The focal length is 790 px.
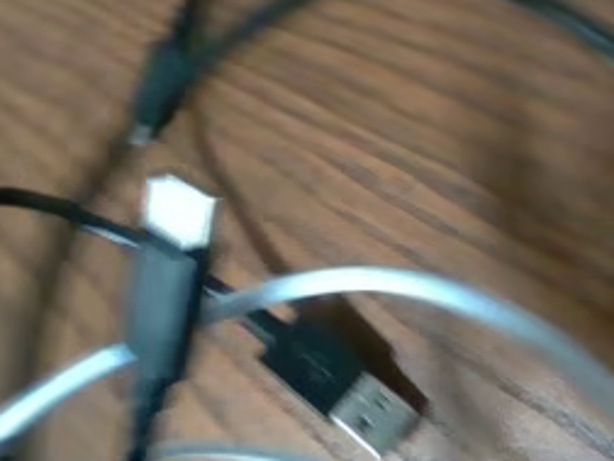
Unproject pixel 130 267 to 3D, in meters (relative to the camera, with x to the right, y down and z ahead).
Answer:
(-0.049, 0.010, 0.214)

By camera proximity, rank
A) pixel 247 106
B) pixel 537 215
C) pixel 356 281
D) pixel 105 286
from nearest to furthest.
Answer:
pixel 537 215 < pixel 356 281 < pixel 247 106 < pixel 105 286

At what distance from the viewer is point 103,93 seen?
0.750 feet

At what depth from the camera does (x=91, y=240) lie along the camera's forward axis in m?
0.226

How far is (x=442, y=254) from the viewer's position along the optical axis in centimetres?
16.1

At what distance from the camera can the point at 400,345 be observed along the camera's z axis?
0.163 m

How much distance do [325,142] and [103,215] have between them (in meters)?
0.077

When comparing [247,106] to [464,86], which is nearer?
[464,86]

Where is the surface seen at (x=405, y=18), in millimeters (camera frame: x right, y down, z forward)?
(21, -45, 171)

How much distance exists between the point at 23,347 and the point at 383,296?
0.129 meters

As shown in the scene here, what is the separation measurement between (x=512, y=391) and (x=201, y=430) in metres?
0.081

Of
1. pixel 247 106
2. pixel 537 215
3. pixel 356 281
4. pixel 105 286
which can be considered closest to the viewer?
pixel 537 215

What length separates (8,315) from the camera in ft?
0.807

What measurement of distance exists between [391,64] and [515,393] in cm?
7.3

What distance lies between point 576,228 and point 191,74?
108 mm

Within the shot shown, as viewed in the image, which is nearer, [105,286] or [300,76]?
[300,76]

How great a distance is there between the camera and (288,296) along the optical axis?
7.11 inches

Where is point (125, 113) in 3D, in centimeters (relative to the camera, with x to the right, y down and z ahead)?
(-5.2, -3.3, 22.2)

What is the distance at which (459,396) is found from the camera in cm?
15.5

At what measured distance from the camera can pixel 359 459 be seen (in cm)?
16.6

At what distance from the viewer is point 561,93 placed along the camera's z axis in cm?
15.0

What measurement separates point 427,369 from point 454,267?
0.070 ft
